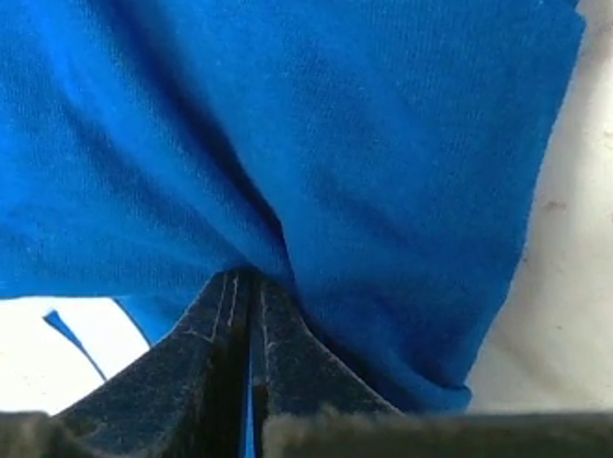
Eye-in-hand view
Depth of pixel 476,242 from the viewer?
A. 22.7 cm
B. 11.5 cm
C. 44.8 cm
Answer: B
between pixel 496,313 and pixel 302,375 which is further from camera
A. pixel 302,375
B. pixel 496,313
Answer: B
Where along the depth axis is pixel 159,21, counting from the camera?
A. 11.9 cm
B. 6.3 cm
C. 3.4 cm
Answer: A
camera to pixel 375,295 distance pls
A. 8.1 cm
B. 12.4 cm
C. 5.3 cm
Answer: B
how far apart pixel 286,280 and pixel 302,375
A. 4.1 cm
B. 7.2 cm
Answer: A
Quick one: depth of pixel 286,280?
A. 19.5 cm
B. 13.2 cm
Answer: B
